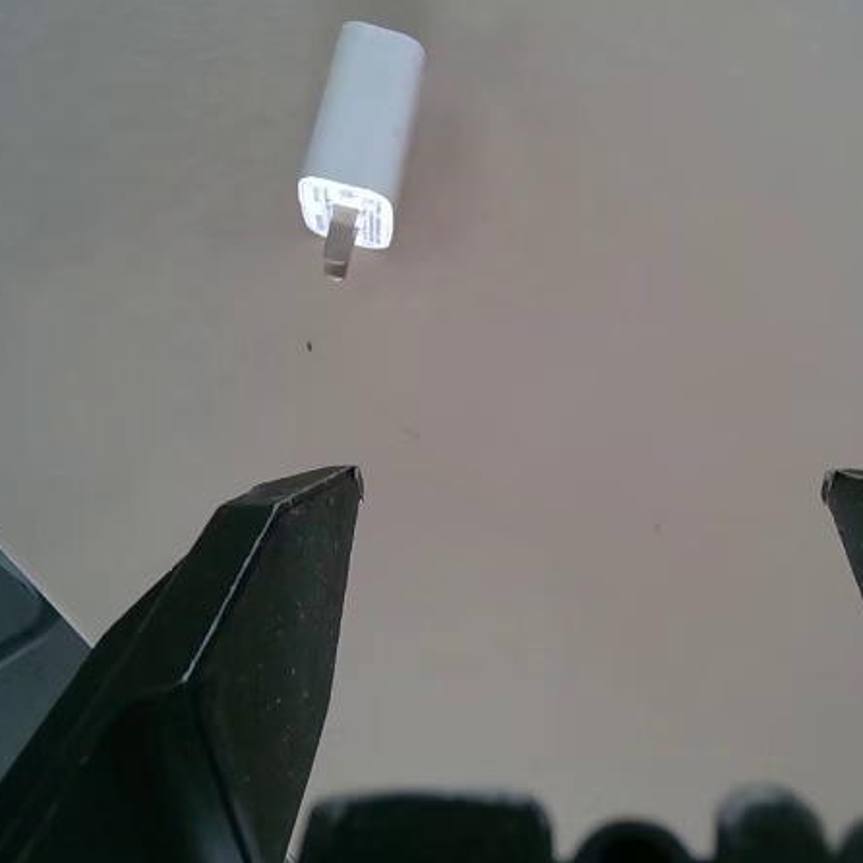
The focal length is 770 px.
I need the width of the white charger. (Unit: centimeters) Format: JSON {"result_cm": 2.5}
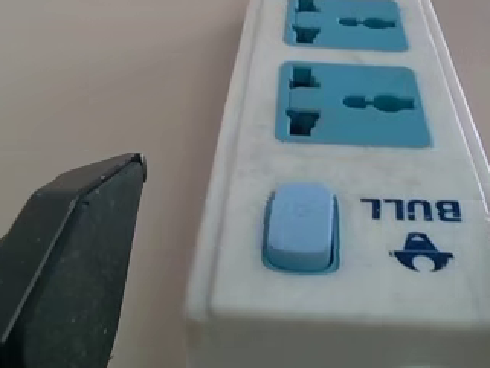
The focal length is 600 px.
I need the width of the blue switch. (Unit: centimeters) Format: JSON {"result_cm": 1.2}
